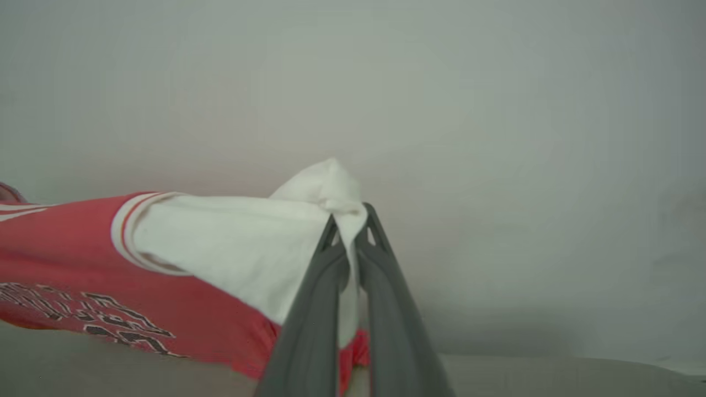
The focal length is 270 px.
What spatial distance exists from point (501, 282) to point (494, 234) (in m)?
0.09

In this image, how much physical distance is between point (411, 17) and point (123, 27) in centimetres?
24.2

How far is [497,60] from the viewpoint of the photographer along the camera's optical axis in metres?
0.21

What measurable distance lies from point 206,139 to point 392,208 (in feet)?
0.68

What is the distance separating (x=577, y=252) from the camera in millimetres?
317

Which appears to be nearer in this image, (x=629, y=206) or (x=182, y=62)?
(x=182, y=62)

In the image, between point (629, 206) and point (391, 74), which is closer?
point (391, 74)

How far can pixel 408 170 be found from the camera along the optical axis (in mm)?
276

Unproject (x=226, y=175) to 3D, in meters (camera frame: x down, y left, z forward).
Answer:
(-0.022, 0.137, 0.295)

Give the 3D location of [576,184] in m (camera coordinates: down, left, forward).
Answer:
(-0.011, -0.230, 0.268)

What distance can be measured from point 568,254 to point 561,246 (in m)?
0.02

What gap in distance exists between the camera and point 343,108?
9.69 inches

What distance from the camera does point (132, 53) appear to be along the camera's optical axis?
231 mm

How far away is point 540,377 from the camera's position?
244 mm

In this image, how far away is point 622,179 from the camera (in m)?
0.26

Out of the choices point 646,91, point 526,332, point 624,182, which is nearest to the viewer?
point 646,91

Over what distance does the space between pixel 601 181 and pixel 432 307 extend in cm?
26.3

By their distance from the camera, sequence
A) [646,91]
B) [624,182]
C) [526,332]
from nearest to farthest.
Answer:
[646,91], [624,182], [526,332]

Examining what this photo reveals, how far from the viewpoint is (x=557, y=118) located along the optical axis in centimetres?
23.6

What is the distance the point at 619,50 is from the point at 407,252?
27.2cm

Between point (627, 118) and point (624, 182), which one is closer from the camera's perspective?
point (627, 118)

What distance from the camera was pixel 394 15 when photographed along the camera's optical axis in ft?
0.67

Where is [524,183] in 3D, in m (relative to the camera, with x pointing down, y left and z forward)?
(-0.013, -0.177, 0.273)
